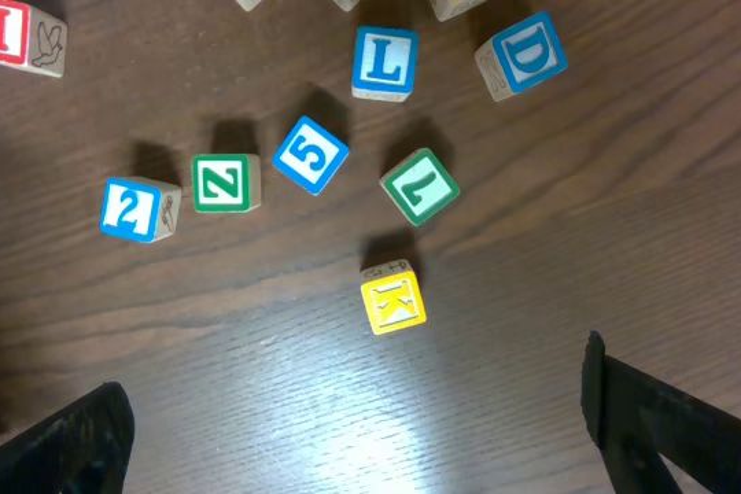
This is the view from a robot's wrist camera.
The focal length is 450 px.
What would it take, sideways and vertically, for the arm to point at the red-lettered cube at (17, 36) (inches)?
left: 6.5 inches / up: 2.9 inches
Is the yellow-topped cube at (390, 288) on the left or right of the gripper as seen in the photo?
right
Advance the TCP 2.6 inches along its approach direction: would it remain short of the yellow-topped cube at (390, 288)? Write 1 for yes and 0 for no.
1
